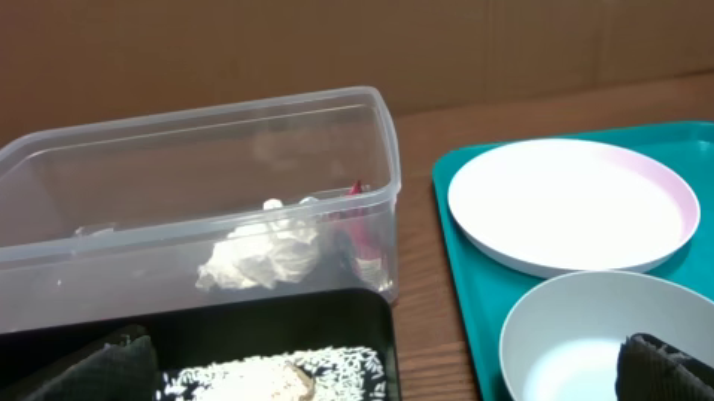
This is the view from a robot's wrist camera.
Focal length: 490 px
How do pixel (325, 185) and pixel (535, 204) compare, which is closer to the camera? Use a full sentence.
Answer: For pixel (325, 185) versus pixel (535, 204), closer to the camera is pixel (535, 204).
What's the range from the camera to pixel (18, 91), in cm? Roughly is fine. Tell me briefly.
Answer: The depth of pixel (18, 91) is 60 cm.
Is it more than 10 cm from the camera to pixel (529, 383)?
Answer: Yep.
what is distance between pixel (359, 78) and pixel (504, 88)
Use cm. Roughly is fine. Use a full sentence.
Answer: A straight line from pixel (359, 78) to pixel (504, 88) would be 18 cm long.
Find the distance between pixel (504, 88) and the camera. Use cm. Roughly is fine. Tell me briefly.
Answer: By my estimate, pixel (504, 88) is 60 cm from the camera.
